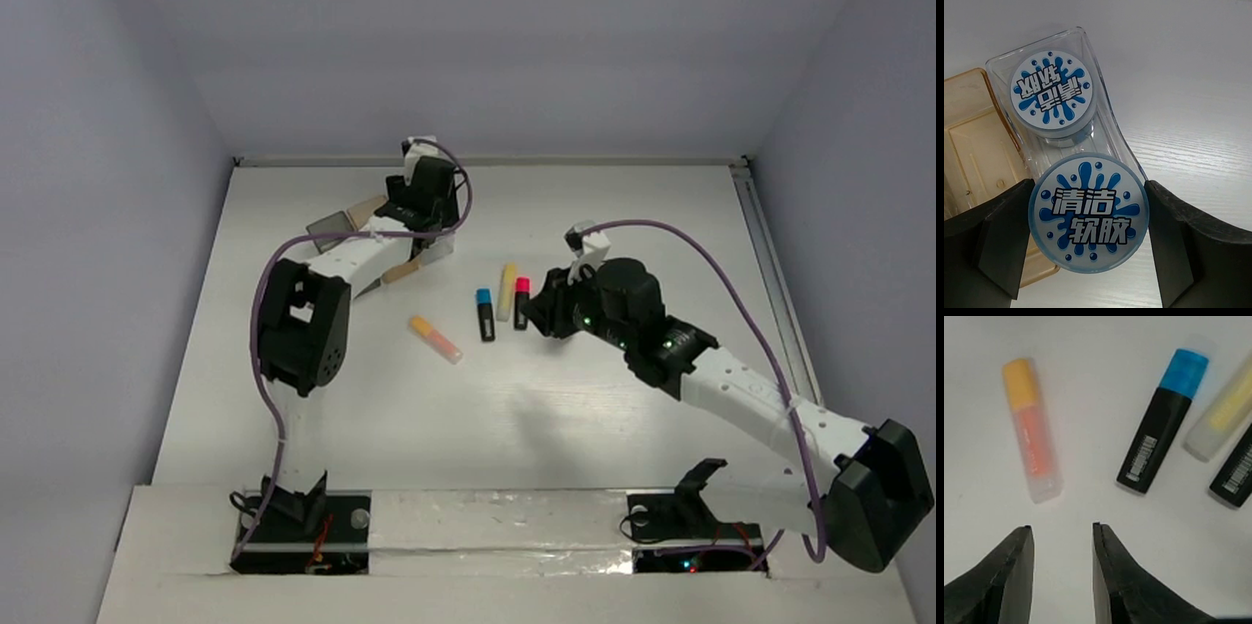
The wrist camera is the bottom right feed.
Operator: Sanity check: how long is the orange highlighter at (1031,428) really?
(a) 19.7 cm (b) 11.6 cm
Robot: (b)
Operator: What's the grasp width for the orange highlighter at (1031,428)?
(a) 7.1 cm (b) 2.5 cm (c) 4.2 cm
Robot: (b)
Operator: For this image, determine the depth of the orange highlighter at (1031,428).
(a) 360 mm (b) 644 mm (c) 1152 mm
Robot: (a)
